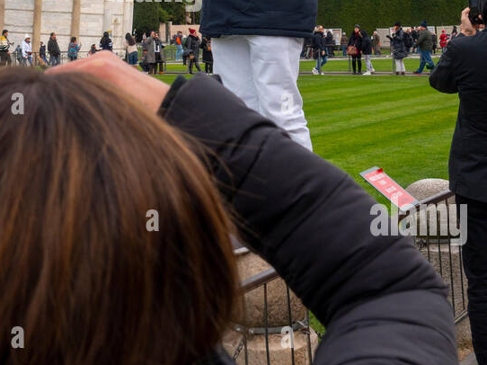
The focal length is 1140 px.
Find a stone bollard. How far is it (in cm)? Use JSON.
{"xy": [277, 341], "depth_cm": 429.2}
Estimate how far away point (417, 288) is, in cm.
199.6
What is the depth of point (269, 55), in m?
4.295
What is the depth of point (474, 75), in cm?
489.3
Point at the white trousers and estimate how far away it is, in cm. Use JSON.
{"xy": [264, 78], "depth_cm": 429.8}
